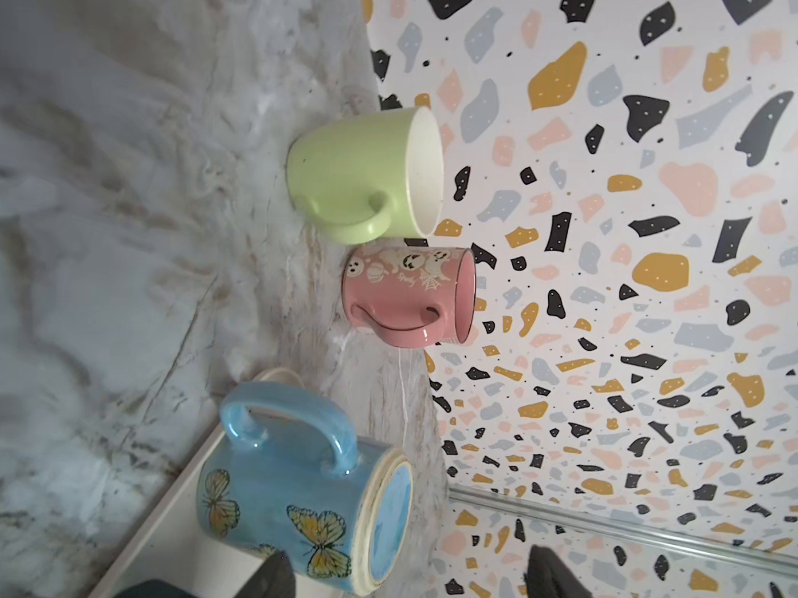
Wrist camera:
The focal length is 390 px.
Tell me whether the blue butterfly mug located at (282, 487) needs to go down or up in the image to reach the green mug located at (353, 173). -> Up
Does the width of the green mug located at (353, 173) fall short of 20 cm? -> Yes
